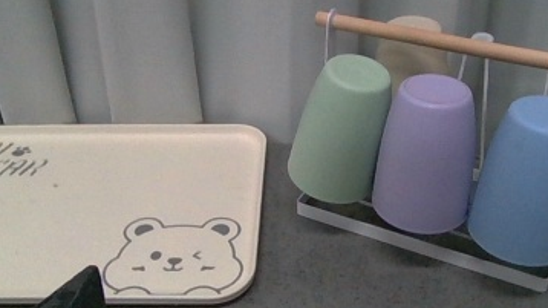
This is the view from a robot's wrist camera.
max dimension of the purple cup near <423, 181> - 12.3cm
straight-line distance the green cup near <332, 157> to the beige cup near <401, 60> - 13.1cm
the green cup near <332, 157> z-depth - 48.5cm
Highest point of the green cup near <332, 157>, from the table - 16.6cm
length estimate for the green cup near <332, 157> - 12.1cm
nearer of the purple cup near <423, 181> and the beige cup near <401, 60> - the purple cup
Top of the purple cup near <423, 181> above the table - 16.6cm
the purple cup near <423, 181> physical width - 7.0cm
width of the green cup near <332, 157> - 6.5cm
